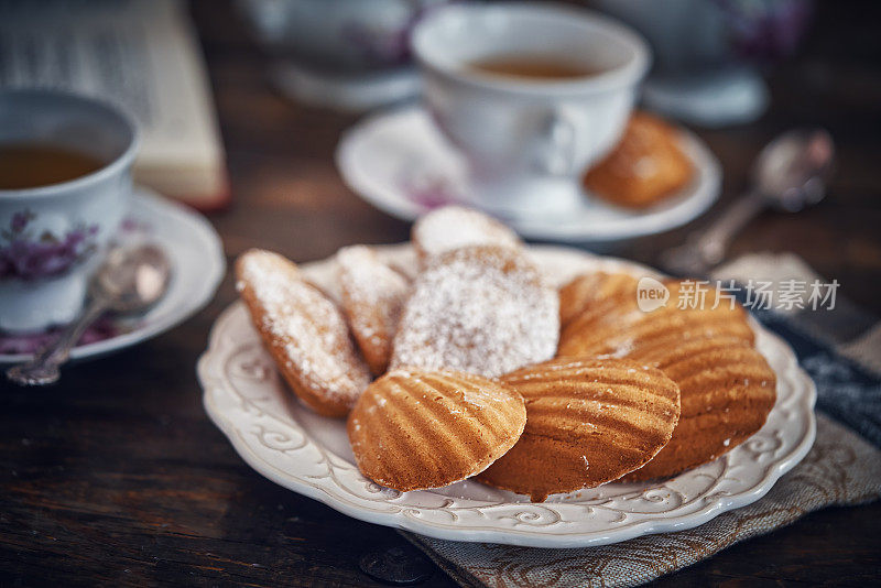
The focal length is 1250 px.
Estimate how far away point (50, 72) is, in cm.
59.6
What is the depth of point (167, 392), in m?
0.428
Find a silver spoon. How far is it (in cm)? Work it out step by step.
Position in the image: (771, 186)
Endpoints: (672, 272), (830, 138)
Apparent size = √((830 − 672)² + (272 − 138)²) = 207 px
True size ≈ 9.7 cm
Distance from the camera = focal length × true size ÷ apparent size = 1250 × 9.7 ÷ 207 = 58.6 cm
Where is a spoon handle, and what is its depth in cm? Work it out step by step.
Position in the image: (56, 350)
Endpoints: (20, 384), (106, 301)
Apparent size = √((106 − 20)² + (384 − 301)²) = 120 px
True size ≈ 3.8 cm
Distance from the camera = focal length × true size ÷ apparent size = 1250 × 3.8 ÷ 120 = 39.6 cm
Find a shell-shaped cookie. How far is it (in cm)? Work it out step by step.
Position in the image: (584, 424)
Endpoints: (478, 477), (674, 384)
Apparent size = √((674 − 478)² + (477 − 384)²) = 217 px
True size ≈ 6.4 cm
Distance from the camera = focal length × true size ÷ apparent size = 1250 × 6.4 ÷ 217 = 36.9 cm
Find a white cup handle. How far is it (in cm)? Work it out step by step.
Position in the image: (556, 144)
Endpoints: (554, 175), (559, 106)
Apparent size = √((559 − 554)² + (175 − 106)²) = 69 px
True size ≈ 2.9 cm
Distance from the camera = focal length × true size ÷ apparent size = 1250 × 2.9 ÷ 69 = 52.5 cm
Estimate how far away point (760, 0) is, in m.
0.603
